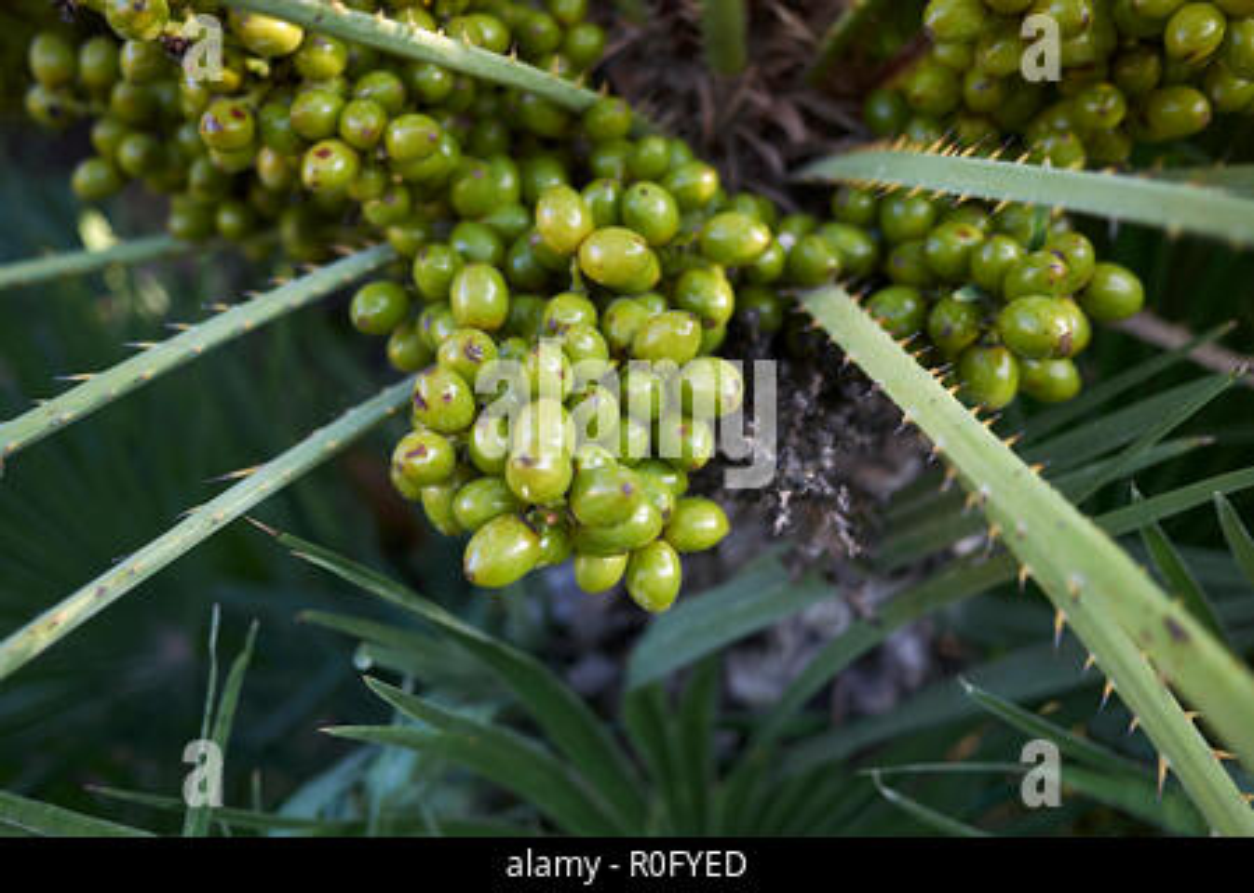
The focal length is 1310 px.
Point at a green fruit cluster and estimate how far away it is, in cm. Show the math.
Position in the image: (582, 355)
Endpoints: (504, 584), (654, 138)
Span in pixels = √((654 − 504)² + (584 − 138)²) = 471 px
Actual span ≈ 9.6 cm
Distance from the camera = focal length × actual span / span in pixels = 1310 × 9.6 / 471 = 26.7 cm
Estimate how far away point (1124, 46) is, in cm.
28.9
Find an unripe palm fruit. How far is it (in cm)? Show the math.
Position in the image: (618, 260)
Endpoints: (582, 244), (660, 277)
Span in pixels = √((660 − 582)² + (277 − 244)²) = 85 px
Actual span ≈ 1.8 cm
Distance from the camera = focal length × actual span / span in pixels = 1310 × 1.8 / 85 = 27.7 cm
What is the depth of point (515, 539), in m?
0.25
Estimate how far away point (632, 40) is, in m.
0.34
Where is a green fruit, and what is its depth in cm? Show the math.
Position in the image: (621, 534)
Endpoints: (576, 551), (660, 517)
Span in pixels = √((660 − 576)² + (551 − 517)²) = 91 px
Actual span ≈ 1.7 cm
Distance from the camera = focal length × actual span / span in pixels = 1310 × 1.7 / 91 = 24.5 cm
